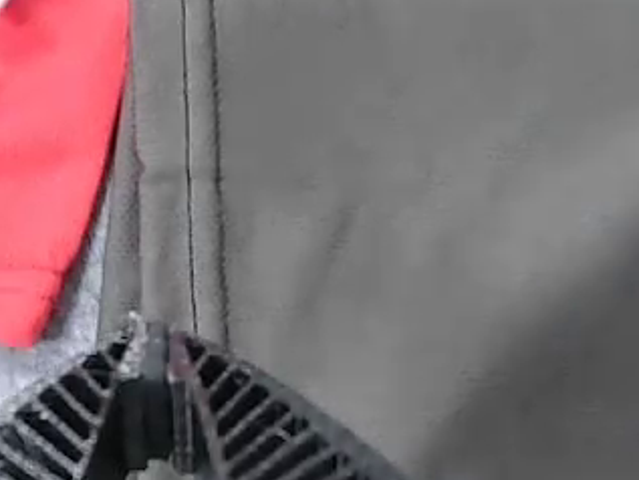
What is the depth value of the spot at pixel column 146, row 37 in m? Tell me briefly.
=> About 0.211 m from the camera.
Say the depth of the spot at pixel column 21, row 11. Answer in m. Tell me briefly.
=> Approximately 0.209 m.
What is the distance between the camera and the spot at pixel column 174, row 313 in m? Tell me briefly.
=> Close to 0.201 m.
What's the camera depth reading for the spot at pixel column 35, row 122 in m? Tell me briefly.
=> 0.205 m, roughly.
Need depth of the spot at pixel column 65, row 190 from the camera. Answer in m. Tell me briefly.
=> About 0.203 m.
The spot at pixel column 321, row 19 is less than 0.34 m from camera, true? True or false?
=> True
